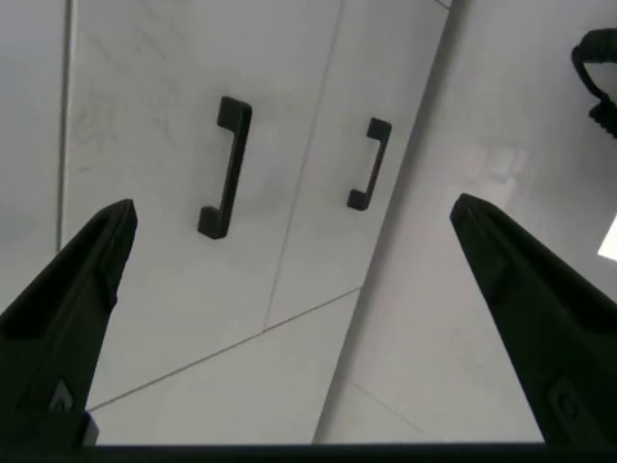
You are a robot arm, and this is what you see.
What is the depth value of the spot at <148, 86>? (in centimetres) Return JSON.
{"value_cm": 23.6}

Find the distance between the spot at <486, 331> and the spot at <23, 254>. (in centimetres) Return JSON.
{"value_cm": 58.3}

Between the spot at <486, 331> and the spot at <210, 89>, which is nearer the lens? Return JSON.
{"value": "spot at <210, 89>"}

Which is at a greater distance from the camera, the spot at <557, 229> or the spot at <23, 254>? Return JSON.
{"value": "spot at <557, 229>"}

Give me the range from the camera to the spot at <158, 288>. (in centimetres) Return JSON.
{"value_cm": 29.1}

